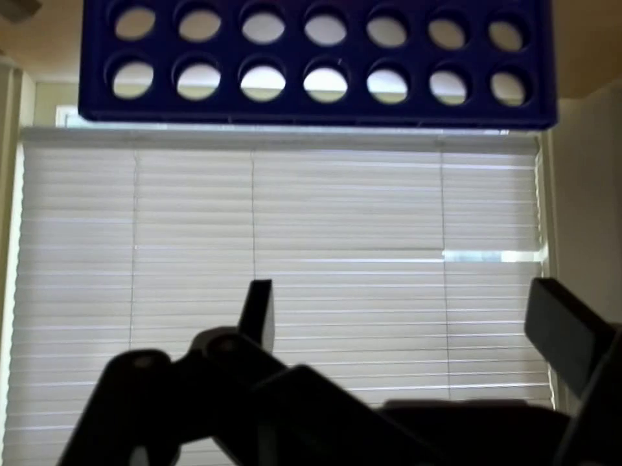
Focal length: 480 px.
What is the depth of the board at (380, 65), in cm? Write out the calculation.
Physical size ~ 25.7 cm
Edge pixels: (80, 65), (554, 65)
Size in the image = 554 - 80 = 474 px
Depth = focal length * physical size / size in the image = 480 * 25.7 / 474 = 26.0 cm
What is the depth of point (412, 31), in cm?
26.3
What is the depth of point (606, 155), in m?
0.85
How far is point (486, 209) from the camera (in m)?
0.84
